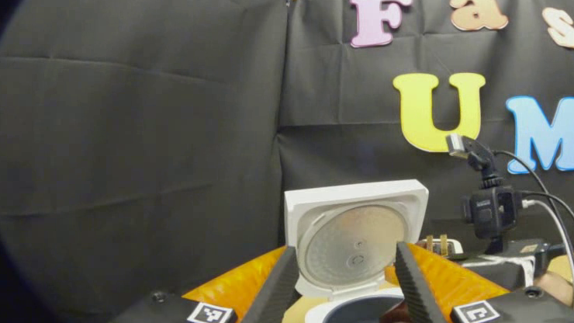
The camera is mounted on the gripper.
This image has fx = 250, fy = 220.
> Report the point-to-point distance between the surface at column 174, row 138 and the surface at column 411, row 177. In mm, please. Tell me briefly.
It's about 842 mm.
> Report the point-to-point distance between the surface at column 378, row 95 and the surface at column 273, row 187. In mm, please. Tell me briefly.
It's about 619 mm.
> Report the point-to-point distance between the surface at column 264, row 92 and the surface at column 343, row 74. In mm, please. Tell me briefly.
It's about 348 mm.
